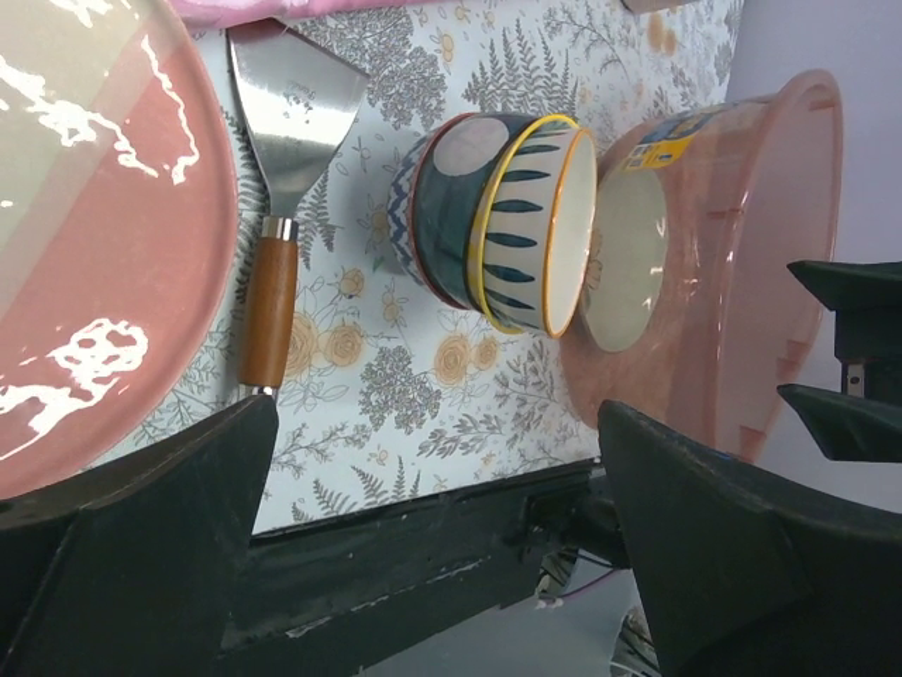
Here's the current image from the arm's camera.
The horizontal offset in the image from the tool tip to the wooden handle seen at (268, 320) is 0.087 meters to the left.
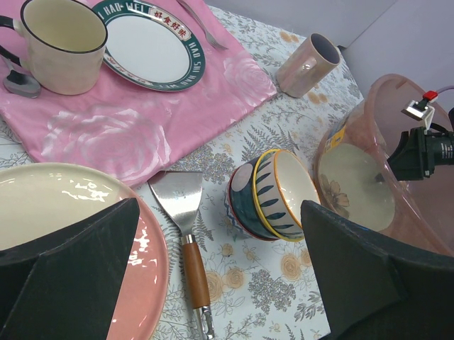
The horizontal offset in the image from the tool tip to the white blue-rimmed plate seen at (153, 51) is 0.118 meters to the left.
